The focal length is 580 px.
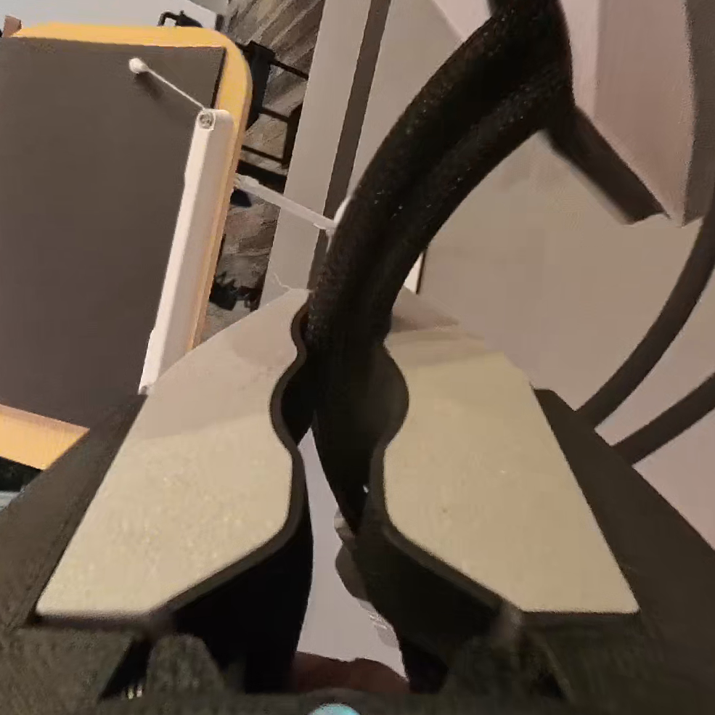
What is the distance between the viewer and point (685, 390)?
26.4 cm

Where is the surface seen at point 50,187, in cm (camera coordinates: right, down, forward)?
(-23.8, -13.2, 43.8)

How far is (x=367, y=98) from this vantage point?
1.918 feet

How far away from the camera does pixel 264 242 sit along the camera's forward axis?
2853 mm

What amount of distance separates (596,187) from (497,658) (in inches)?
3.24

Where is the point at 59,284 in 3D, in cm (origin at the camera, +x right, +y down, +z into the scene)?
(-22.5, -5.6, 42.9)

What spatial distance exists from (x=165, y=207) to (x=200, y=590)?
384 mm

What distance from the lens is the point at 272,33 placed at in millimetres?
3393

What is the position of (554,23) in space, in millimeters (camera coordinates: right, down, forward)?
(30, -52, 89)

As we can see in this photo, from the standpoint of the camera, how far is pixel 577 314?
32.1cm

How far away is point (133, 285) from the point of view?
40.8 cm

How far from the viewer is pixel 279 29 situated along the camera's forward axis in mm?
3323

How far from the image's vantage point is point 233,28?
4300mm

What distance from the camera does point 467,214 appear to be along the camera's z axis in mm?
417
